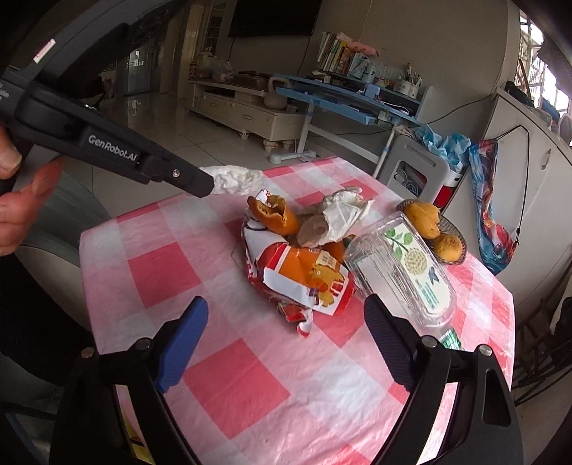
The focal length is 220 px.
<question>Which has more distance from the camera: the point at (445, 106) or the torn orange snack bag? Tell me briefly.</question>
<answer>The point at (445, 106), I'd say.</answer>
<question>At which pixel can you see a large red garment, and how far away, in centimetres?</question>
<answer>I don't see any large red garment in this image.</answer>
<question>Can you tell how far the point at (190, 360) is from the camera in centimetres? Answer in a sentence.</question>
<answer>It's roughly 12.5 cm from the lens.</answer>
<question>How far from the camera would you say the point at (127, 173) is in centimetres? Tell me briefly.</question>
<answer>Around 7.6 cm.</answer>
